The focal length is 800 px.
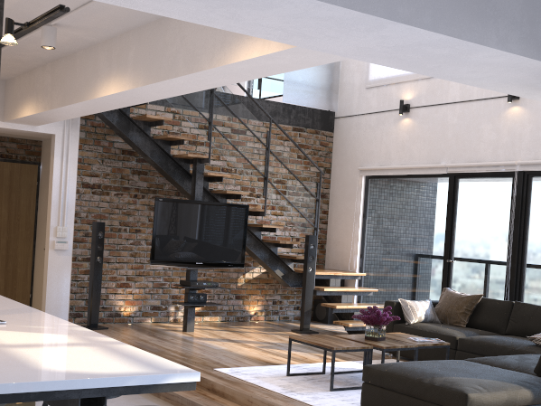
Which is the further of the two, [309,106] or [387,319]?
[309,106]

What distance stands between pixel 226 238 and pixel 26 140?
3306mm

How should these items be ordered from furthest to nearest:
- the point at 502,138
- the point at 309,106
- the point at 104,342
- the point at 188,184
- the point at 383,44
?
the point at 309,106, the point at 188,184, the point at 502,138, the point at 104,342, the point at 383,44

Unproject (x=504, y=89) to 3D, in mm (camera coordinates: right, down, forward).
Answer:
(1198, -577, 4102)

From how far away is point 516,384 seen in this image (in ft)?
16.7

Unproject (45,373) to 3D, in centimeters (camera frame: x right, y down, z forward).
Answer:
(-79, 60, 282)

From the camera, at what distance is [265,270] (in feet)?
35.3

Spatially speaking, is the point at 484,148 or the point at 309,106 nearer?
the point at 484,148

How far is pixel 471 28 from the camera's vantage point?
3.17 metres

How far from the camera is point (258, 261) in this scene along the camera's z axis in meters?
10.2

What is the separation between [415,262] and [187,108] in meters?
3.37

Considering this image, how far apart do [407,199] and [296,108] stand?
206cm

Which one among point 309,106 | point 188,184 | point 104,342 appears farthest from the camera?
point 309,106

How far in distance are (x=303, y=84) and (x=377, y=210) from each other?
201 cm

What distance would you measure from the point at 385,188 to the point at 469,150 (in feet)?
5.06

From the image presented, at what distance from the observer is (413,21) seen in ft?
9.85

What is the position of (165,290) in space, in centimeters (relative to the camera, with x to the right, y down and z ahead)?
(-130, 109, 994)

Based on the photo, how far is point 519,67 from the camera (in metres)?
3.56

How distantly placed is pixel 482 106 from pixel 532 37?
19.2 feet

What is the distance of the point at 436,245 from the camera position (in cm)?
960

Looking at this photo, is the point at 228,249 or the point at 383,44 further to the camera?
the point at 228,249

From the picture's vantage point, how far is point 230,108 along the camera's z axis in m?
9.31

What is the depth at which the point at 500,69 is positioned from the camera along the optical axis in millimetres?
3620
